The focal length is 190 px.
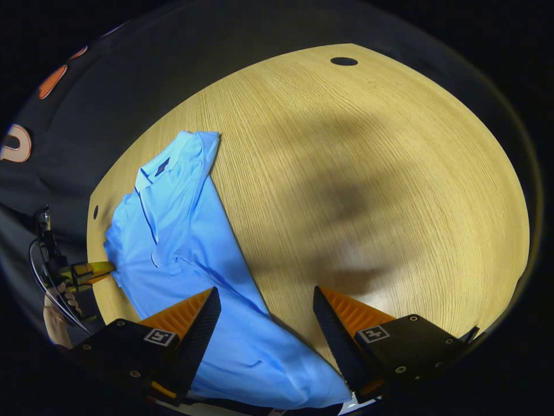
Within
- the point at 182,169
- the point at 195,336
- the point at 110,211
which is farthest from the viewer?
the point at 110,211

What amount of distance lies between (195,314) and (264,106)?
296mm

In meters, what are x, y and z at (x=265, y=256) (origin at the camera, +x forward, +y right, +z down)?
(0.175, -0.011, 0.053)

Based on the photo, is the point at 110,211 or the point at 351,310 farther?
the point at 110,211

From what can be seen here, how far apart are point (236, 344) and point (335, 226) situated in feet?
0.589

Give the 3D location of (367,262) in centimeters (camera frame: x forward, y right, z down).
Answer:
(14.2, 8.0, 5.3)

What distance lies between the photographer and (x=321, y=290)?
130 mm

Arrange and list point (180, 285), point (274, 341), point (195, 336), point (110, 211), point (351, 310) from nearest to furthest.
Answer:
point (195, 336) < point (351, 310) < point (274, 341) < point (180, 285) < point (110, 211)

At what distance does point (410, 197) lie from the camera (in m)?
0.143

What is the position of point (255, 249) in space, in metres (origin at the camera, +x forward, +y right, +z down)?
(0.180, -0.021, 0.048)

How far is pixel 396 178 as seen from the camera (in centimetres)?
15.3

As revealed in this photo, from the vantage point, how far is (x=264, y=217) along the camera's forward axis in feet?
0.613

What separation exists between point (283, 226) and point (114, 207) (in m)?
0.436

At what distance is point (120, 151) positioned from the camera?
15.57 inches

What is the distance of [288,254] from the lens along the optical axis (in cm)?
16.8

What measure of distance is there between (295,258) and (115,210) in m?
0.404

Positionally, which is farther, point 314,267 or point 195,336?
point 314,267

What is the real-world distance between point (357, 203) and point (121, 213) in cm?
41.9

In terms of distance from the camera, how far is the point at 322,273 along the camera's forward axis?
0.501 ft

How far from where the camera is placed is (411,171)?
14.8 cm

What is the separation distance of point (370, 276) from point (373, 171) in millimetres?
111

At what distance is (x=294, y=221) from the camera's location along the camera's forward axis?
0.176m

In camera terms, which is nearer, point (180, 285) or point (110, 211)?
point (180, 285)
